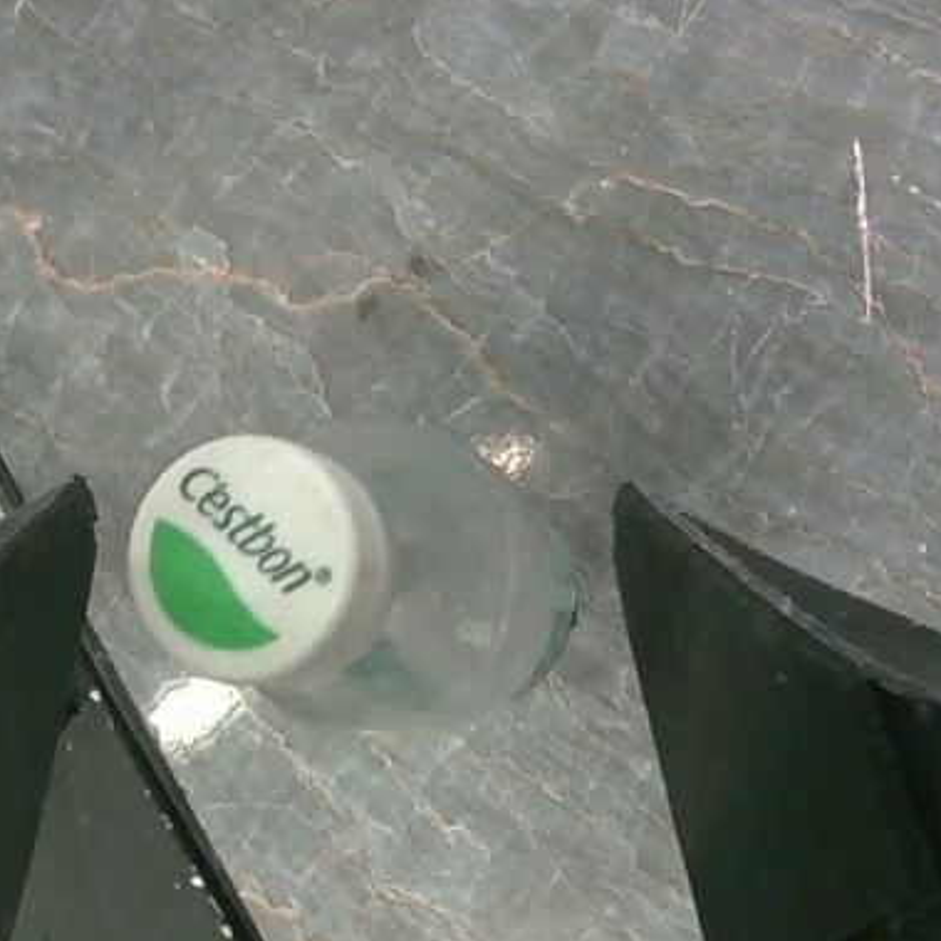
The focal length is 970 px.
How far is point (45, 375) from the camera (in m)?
0.404
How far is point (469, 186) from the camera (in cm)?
37.3
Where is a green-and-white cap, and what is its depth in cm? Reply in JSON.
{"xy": [258, 546], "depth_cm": 12.1}
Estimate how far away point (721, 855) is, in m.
0.107
